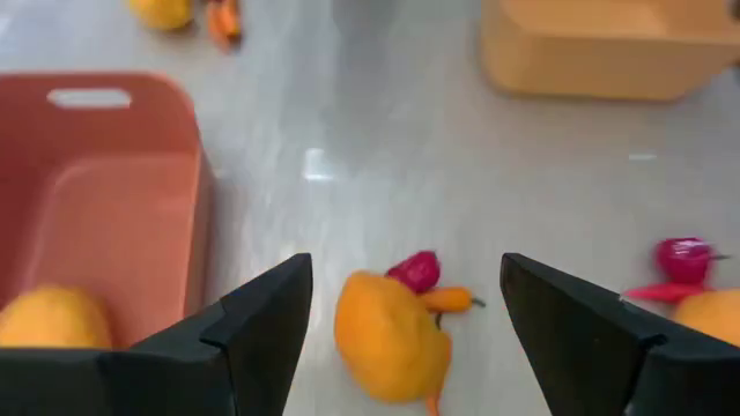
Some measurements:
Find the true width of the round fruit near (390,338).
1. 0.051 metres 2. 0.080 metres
1.

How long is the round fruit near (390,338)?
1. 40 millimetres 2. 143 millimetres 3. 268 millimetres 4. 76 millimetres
4.

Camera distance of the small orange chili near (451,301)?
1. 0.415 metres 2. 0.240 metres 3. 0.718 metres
2.

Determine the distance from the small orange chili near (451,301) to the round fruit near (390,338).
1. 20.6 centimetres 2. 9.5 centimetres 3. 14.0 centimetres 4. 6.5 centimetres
4.

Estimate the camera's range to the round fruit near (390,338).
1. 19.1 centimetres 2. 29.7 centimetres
1.

